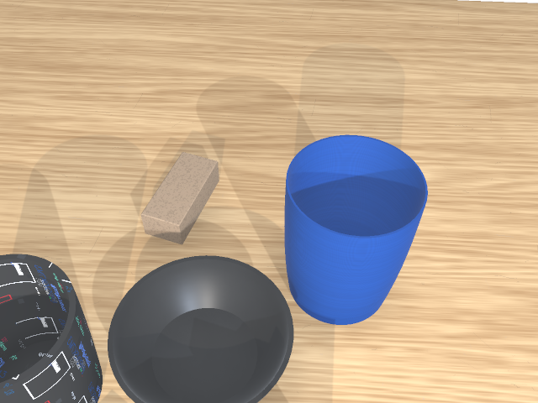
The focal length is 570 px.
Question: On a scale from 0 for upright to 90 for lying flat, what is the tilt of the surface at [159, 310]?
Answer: ~37°

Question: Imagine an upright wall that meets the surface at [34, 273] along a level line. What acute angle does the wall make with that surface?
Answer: ~1°

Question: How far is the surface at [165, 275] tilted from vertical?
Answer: ~20°

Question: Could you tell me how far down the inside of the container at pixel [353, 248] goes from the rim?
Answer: ~13 centimetres

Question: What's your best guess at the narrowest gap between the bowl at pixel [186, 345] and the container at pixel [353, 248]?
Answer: ~2 centimetres

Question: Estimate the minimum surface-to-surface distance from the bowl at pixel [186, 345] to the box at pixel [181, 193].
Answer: ~5 centimetres

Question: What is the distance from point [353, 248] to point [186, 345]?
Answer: ~18 centimetres

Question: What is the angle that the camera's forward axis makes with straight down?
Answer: ~41°

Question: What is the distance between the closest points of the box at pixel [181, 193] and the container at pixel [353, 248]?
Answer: ~11 centimetres

